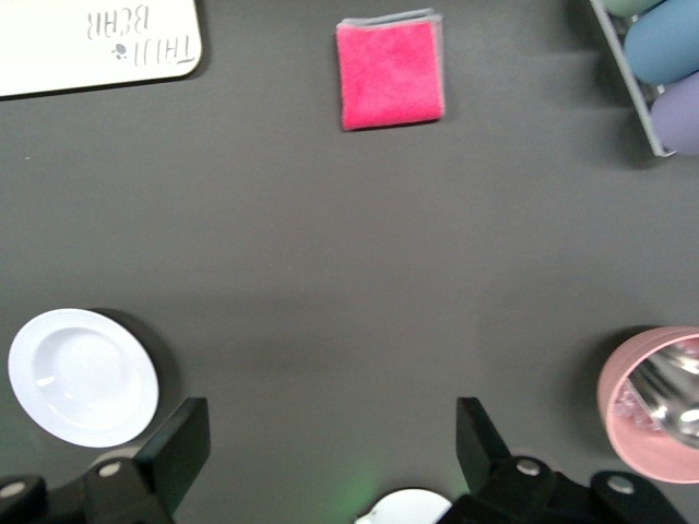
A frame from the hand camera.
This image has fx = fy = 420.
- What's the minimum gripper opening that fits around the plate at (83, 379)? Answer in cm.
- 22.2cm.
